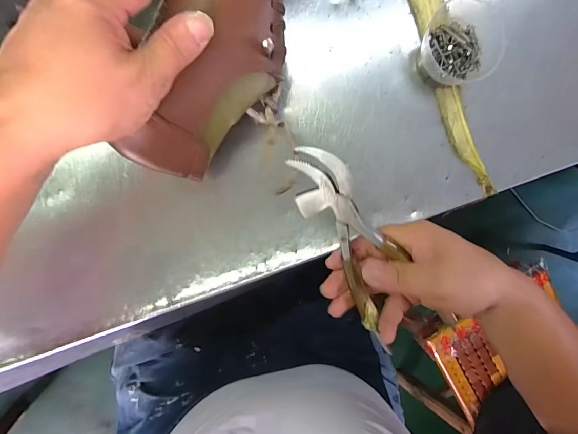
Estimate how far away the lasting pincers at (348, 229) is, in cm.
29.1
